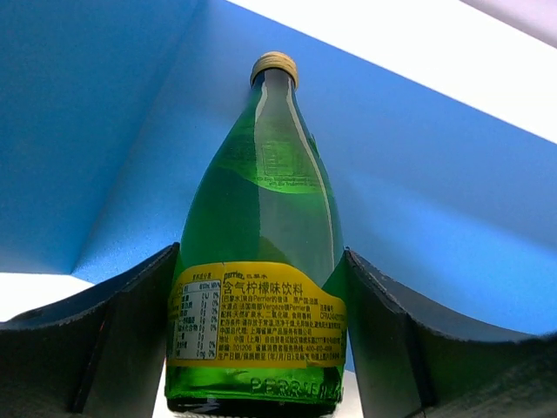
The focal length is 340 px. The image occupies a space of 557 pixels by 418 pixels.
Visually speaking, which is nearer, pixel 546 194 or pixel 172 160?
pixel 172 160

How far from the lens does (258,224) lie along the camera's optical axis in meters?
0.098

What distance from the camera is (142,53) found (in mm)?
151

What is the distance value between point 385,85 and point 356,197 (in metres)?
0.084

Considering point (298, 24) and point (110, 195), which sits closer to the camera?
point (110, 195)

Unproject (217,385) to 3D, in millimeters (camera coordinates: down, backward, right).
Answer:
(40, -79, -14)

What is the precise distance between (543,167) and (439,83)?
97mm

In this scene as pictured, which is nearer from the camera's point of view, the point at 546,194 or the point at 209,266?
the point at 209,266

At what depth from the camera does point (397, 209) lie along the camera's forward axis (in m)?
0.218

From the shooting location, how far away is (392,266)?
0.211m

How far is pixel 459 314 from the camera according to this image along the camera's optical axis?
76 millimetres

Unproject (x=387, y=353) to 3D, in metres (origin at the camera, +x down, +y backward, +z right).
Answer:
(0.034, -0.080, 0.026)

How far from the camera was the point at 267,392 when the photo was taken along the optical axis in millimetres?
78

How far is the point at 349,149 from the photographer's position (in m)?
0.221

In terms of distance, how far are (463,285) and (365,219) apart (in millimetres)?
77

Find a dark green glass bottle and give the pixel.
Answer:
[262, 219]

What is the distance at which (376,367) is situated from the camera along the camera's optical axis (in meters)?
0.090

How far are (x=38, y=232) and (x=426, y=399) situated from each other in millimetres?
139
